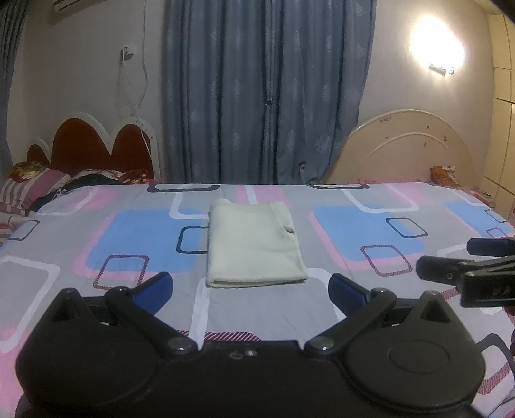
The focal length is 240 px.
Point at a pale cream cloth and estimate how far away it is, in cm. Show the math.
Pixel: (254, 244)
Edges: (207, 242), (299, 247)
Size in the image = √((299 − 207)² + (247 − 242)²) = 92 px
Physical size ≈ 17.6 cm
Distance = focal length × physical size ÷ size in the image = 240 × 17.6 ÷ 92 = 45.9 cm
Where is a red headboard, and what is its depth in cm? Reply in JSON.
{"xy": [93, 145], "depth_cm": 140.3}
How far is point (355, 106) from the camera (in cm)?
133.9
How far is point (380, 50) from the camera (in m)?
1.21
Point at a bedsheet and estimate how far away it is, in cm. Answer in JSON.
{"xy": [361, 234], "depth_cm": 51.6}
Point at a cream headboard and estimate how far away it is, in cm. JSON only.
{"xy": [405, 151], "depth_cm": 156.8}
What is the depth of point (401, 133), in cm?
150.4
